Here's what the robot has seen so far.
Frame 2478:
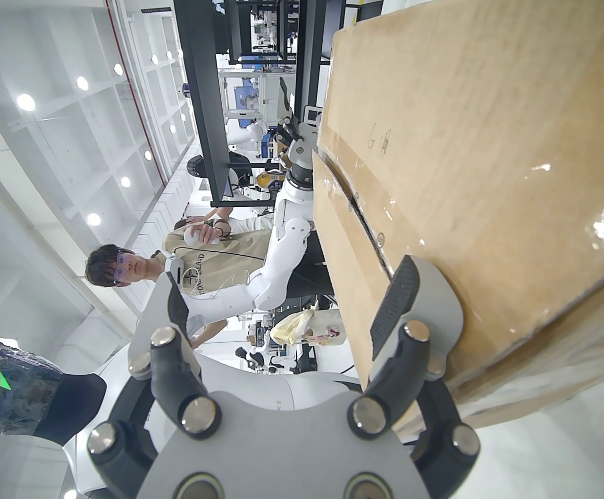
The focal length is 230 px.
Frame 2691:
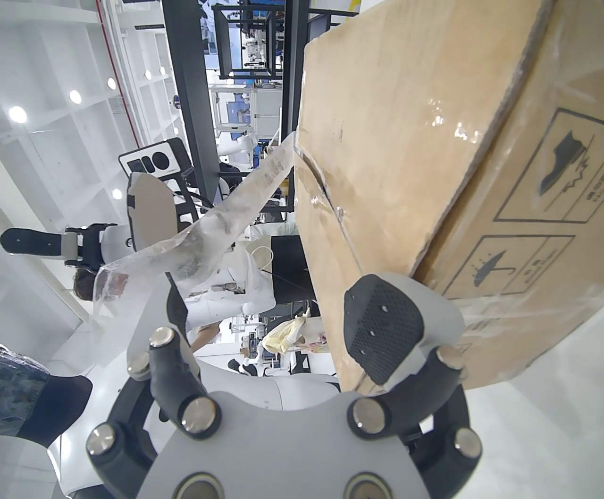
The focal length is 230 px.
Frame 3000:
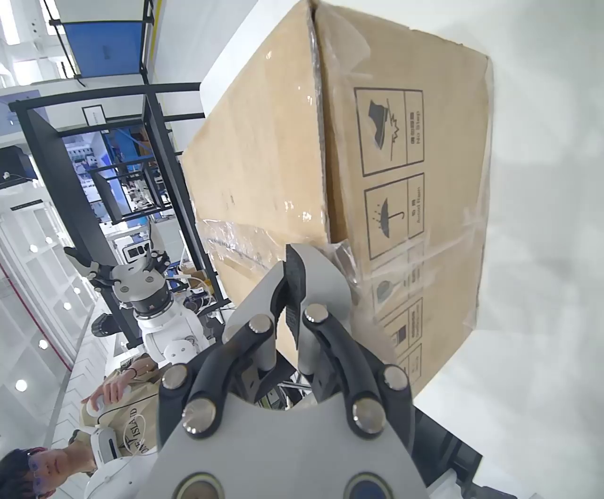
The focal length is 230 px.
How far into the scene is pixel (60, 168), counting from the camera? 66.5 cm
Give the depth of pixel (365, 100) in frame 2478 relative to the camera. 17.6 cm
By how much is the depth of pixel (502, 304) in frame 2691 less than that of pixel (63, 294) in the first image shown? 292.8 cm
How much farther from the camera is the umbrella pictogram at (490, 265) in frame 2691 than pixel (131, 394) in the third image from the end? 2.0 cm
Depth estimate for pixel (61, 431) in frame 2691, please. 36.6 cm
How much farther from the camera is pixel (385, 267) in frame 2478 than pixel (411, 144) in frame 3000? 2.9 cm
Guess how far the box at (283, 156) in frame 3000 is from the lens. 12.7 cm
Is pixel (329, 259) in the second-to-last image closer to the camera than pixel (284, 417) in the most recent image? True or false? false
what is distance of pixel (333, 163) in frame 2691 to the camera 18.8 cm
